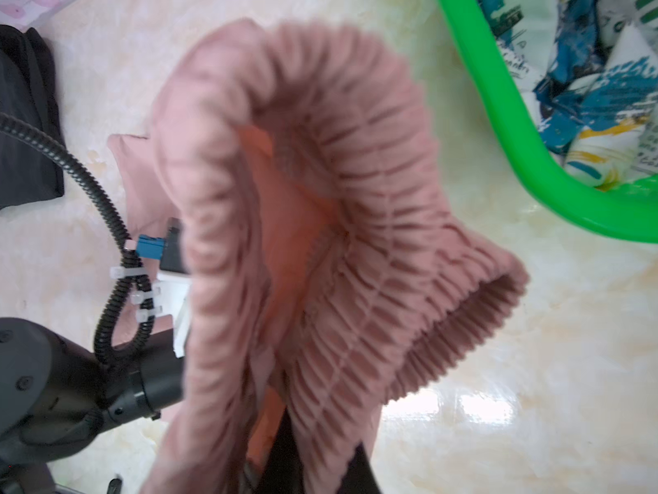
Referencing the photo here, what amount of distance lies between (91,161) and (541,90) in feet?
1.722

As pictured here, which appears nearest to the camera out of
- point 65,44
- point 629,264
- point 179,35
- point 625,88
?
point 625,88

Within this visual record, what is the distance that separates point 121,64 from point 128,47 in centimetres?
2.3

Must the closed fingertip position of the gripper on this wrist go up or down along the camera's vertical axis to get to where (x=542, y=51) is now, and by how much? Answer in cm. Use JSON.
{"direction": "up", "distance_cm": 16.0}

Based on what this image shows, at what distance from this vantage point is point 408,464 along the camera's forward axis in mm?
254

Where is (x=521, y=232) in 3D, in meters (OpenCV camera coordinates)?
(0.149, -0.011, 0.224)

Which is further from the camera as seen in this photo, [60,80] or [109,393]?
[60,80]

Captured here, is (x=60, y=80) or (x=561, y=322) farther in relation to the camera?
(x=60, y=80)

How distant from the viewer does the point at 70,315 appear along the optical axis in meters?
0.412

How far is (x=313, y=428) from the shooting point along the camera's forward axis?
0.214ft

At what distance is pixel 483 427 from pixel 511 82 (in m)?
0.237

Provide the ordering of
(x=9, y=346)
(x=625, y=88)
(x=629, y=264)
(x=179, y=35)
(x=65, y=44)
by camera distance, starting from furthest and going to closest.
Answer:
1. (x=65, y=44)
2. (x=179, y=35)
3. (x=629, y=264)
4. (x=625, y=88)
5. (x=9, y=346)

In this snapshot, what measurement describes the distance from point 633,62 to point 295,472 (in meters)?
0.252

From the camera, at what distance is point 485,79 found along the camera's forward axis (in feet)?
0.475

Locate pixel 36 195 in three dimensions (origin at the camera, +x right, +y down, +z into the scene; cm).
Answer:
(-45.1, -7.4, 40.4)

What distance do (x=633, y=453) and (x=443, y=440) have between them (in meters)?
0.124

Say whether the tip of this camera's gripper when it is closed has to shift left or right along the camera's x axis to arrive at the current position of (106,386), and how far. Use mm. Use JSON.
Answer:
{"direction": "left", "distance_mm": 150}

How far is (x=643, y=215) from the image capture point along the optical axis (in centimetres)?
12.8

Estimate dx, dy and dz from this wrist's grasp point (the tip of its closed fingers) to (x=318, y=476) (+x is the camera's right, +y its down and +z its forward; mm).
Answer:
(3, -6, -36)

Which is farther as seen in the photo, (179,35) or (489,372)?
(179,35)

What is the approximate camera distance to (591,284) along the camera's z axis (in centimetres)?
21.1

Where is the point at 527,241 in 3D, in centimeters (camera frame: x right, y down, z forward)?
(15.3, -0.4, 22.3)

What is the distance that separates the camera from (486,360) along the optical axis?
23.3cm

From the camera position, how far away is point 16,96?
36.7 cm

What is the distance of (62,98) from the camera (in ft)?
1.339

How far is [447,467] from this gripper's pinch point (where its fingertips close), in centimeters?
22.3

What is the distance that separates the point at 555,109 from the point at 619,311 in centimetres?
14.1
